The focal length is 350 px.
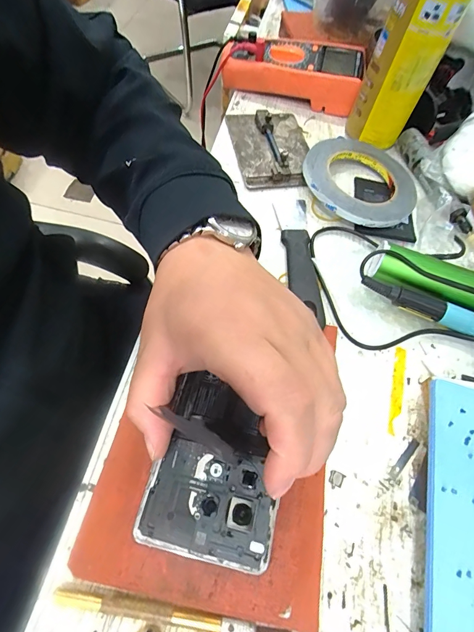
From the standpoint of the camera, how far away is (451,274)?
0.296m

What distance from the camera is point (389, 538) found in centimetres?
23.0

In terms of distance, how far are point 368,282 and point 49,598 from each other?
31.0 centimetres

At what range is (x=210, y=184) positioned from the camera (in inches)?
9.28

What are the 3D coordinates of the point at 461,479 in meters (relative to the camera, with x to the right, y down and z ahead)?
(0.146, 0.107, 0.227)

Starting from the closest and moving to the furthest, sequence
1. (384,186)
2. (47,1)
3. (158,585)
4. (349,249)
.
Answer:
(158,585)
(47,1)
(349,249)
(384,186)

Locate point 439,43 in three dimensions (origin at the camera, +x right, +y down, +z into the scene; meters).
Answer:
(0.190, -0.256, 0.327)

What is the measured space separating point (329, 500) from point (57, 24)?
0.381m

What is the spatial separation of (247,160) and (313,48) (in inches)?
8.28

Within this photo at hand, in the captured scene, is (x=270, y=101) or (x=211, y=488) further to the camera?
(x=270, y=101)

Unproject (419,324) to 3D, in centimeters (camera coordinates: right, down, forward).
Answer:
(15.8, 0.7, 30.2)

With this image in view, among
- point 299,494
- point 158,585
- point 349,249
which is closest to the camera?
point 158,585

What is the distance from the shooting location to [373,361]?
0.956 ft

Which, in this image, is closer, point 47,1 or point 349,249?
point 47,1

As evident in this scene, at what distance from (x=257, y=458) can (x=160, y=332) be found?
86mm

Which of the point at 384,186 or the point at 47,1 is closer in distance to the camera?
the point at 47,1

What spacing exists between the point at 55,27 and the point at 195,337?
0.252 metres

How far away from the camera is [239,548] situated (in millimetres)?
175

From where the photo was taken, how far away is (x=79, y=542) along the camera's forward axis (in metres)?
0.212

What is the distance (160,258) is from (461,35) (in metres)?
0.462

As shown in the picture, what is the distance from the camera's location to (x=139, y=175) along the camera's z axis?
0.799 feet

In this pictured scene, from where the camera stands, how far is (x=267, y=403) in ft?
0.464

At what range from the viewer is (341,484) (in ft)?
0.796
